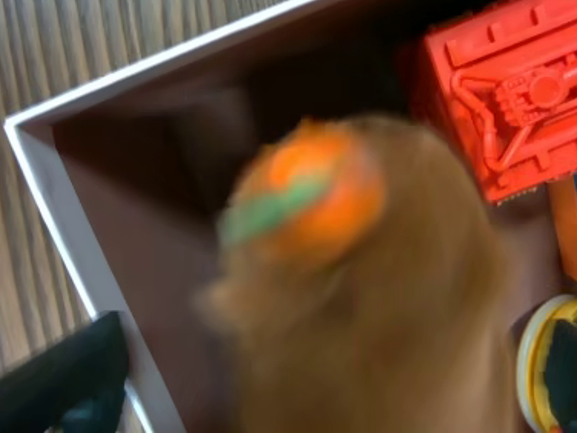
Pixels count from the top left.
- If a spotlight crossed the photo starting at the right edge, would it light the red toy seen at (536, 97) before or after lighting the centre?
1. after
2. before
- 2
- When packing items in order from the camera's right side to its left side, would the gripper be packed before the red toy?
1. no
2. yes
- 1
